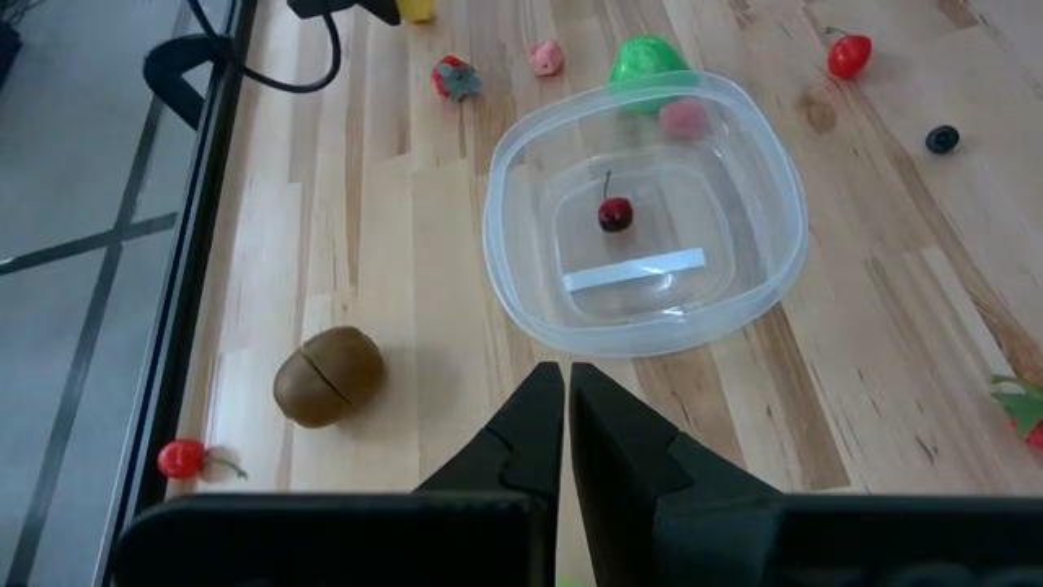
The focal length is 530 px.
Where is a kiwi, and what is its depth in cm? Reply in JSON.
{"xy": [331, 374], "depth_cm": 29.9}
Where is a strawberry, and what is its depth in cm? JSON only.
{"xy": [453, 75], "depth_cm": 42.2}
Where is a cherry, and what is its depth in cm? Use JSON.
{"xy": [613, 211], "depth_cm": 33.7}
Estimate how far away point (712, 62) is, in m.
0.391
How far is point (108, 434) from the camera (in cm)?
166.1
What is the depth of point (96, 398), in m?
1.741
